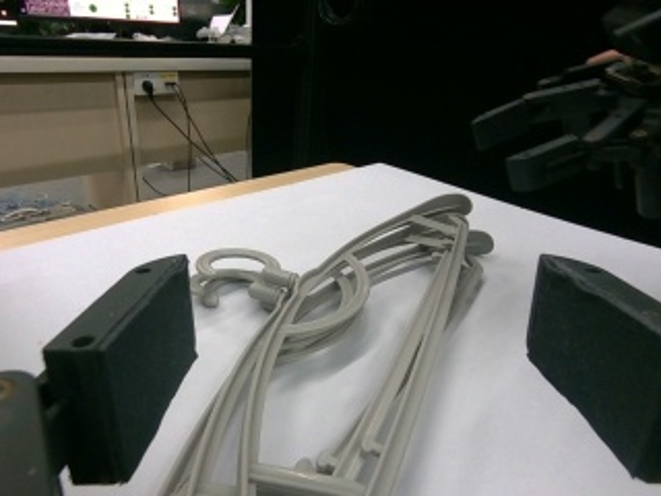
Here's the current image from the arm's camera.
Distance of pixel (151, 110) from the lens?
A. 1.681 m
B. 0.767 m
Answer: A
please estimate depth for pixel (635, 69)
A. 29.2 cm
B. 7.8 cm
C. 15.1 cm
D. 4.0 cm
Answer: A
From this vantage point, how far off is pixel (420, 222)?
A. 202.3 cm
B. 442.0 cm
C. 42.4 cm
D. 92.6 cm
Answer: C
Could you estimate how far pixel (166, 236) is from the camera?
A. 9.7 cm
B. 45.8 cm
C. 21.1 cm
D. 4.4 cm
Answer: B
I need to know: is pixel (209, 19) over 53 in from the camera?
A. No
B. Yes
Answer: B
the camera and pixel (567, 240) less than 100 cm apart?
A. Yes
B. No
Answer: A
